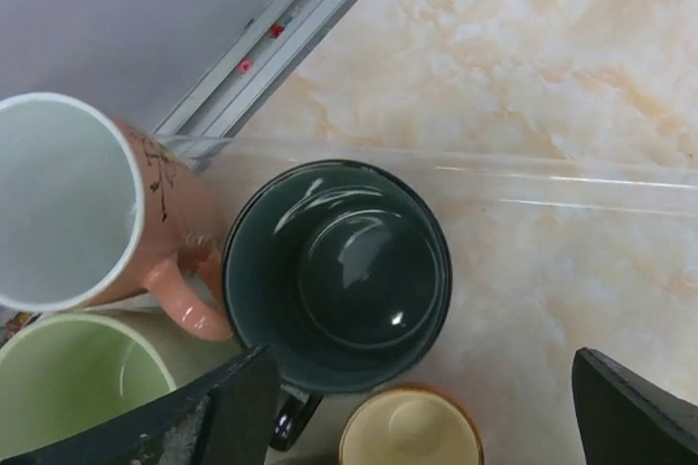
1. In the left-right direction, how far is the dark cup seen at (337,255) from the fingers? Answer in a sentence.
To be in line with the dark cup seen at (337,255), the fingertips should slide 0.044 m left.
2. Robot self-check: advance 0.3 m in gripper direction; still short of the dark cup seen at (337,255)? Yes or no?
no
